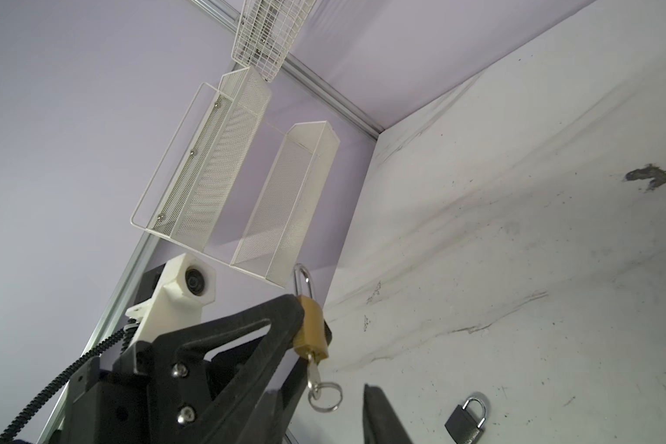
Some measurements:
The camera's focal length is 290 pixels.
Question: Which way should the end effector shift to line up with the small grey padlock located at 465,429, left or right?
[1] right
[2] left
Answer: 1

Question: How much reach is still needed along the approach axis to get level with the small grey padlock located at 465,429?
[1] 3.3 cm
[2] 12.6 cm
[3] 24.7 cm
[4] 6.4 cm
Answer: 2

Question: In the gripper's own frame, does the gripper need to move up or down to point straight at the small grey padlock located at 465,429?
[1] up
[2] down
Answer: 2

